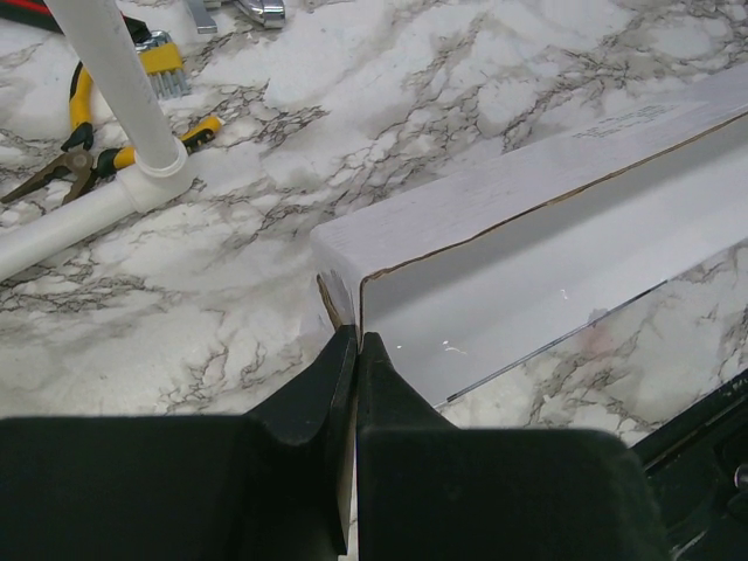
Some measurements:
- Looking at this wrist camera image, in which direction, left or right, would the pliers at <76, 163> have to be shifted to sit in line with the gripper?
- right
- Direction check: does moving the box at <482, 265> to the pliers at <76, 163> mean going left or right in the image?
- left
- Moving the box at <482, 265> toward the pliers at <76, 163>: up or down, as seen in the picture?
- up
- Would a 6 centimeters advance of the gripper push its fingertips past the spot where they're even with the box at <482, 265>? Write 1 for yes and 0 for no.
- 1
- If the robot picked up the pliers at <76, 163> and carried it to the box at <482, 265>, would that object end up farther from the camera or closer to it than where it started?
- closer
